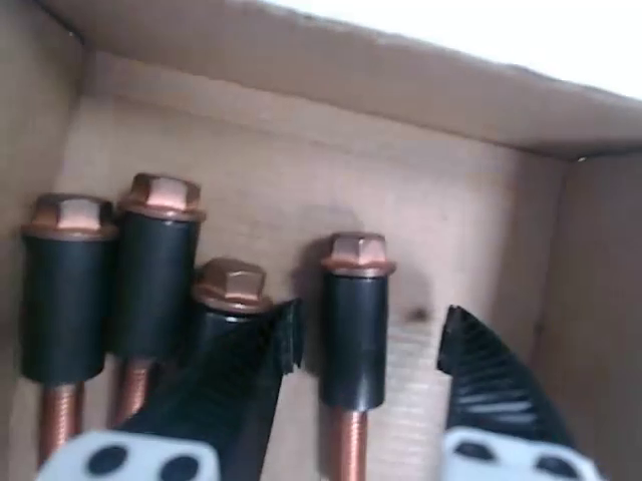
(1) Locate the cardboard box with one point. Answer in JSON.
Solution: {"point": [301, 60]}
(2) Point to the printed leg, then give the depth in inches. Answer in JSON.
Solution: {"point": null, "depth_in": null}
